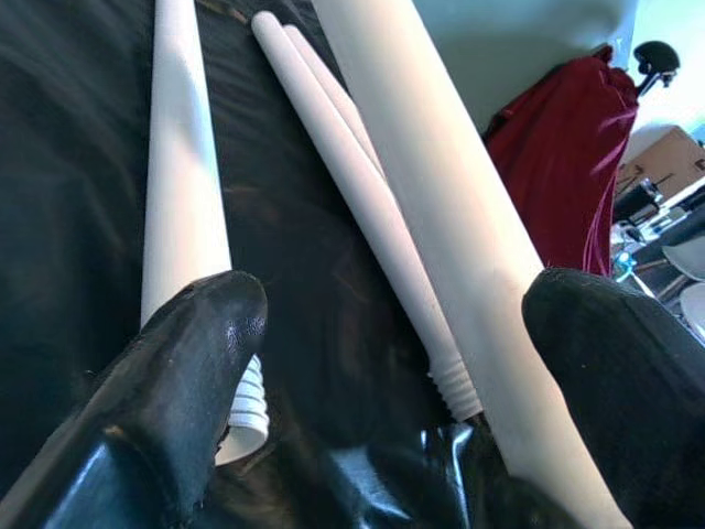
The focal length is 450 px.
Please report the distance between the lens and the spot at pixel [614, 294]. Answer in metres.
0.07 metres
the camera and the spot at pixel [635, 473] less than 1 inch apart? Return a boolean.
false
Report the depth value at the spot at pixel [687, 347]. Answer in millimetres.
62 millimetres
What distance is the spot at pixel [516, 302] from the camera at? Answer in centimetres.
11 centimetres
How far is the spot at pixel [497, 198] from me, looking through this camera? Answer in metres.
0.13 metres
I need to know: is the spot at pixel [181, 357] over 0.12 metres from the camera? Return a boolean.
false
